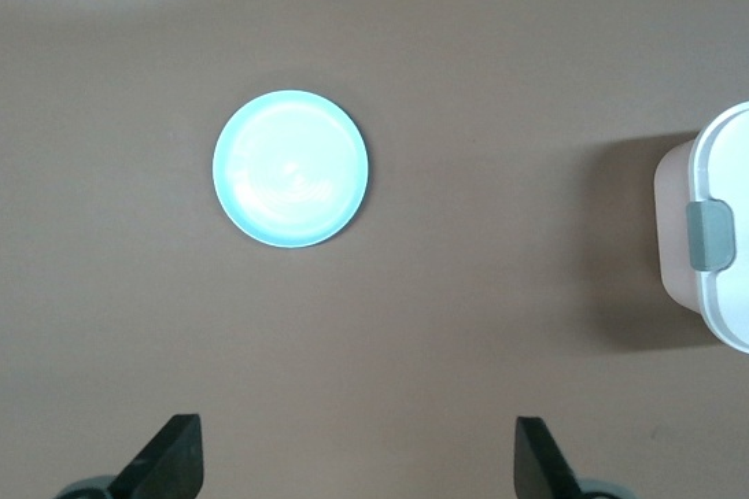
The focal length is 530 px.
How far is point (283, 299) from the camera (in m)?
0.66
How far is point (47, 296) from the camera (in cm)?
66.5
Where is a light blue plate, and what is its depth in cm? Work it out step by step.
Position in the image: (291, 161)
Endpoints: (235, 113), (346, 224)
Apparent size = √((346 − 235)² + (224 − 113)²) = 157 px
Real size ≈ 18.5 cm
Distance from the camera = focal length × real size ÷ apparent size = 530 × 18.5 ÷ 157 = 62.5 cm
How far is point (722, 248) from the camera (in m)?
0.48
